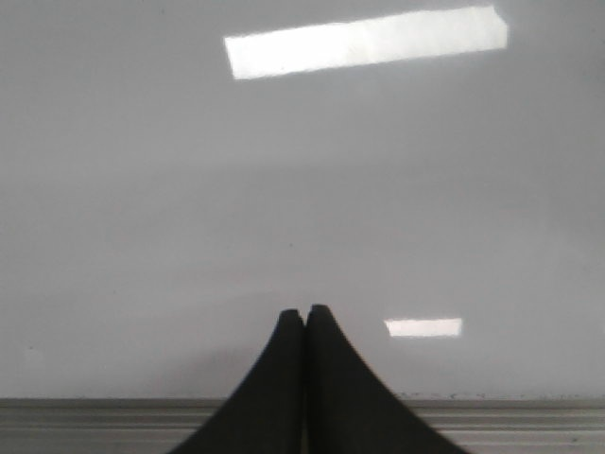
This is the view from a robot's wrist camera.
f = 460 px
Prompt: Need depth of pixel [584, 181] from the camera. In inches, please. Roughly is fine. Return JSON.
Response: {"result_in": 6}

Prompt: Need depth of pixel [294, 210] from the camera. In inches, please. Roughly is fine. Return JSON.
Response: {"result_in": 6}

Prompt: Need depth of pixel [215, 102] from the camera. In inches, please. Roughly is fine. Return JSON.
Response: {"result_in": 7}

Prompt: Need depth of pixel [172, 266] from the camera. In inches, please. Roughly is fine. Return JSON.
Response: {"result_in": 7}

Prompt: Need depth of pixel [239, 294] from the camera. In inches, please. Roughly is fine. Return JSON.
Response: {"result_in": 6}

Prompt: Need depth of pixel [89, 342] from the camera. In inches, please. Roughly is fine. Return JSON.
Response: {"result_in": 7}

Prompt: What's the range from the camera to pixel [139, 265] in inches? Roughly is fine. Return JSON.
Response: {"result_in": 7}

Prompt: Measure the straight-line distance from pixel [215, 102] to pixel [89, 342]. In inches, please. Roughly is fine. Return JSON.
Response: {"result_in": 4}

